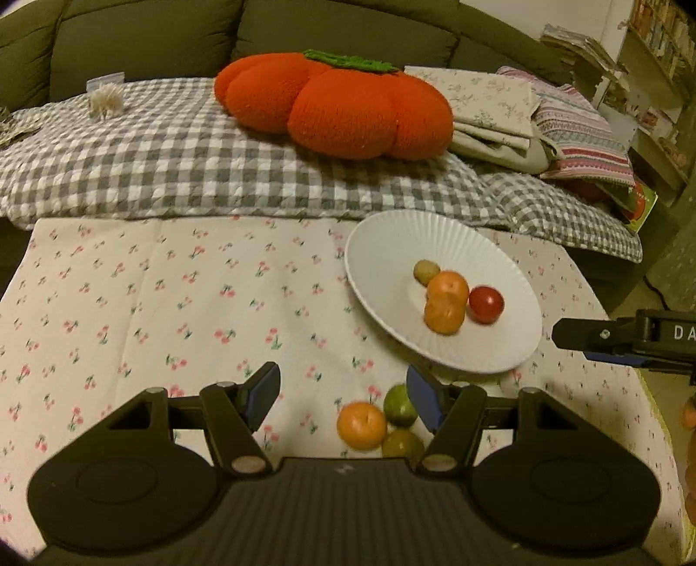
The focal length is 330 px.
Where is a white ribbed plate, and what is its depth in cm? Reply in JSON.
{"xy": [383, 253], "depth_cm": 32.4}
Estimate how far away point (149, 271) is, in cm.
27.4
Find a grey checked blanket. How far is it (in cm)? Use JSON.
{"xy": [174, 166], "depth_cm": 31.6}
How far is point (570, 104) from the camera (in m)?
0.546
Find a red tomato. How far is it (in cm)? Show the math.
Position in the image: (486, 304)
Edge pixels: (486, 285), (486, 325)
Size in the image = 325 - 285 = 40 px
Real size ≈ 3.8 cm
Distance from the camera = focal length · real size / size in the image = 330 · 3.8 / 40 = 31.4 cm
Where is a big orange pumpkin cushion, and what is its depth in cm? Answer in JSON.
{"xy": [335, 105], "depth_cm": 31.6}
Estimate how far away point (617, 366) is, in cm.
31.3
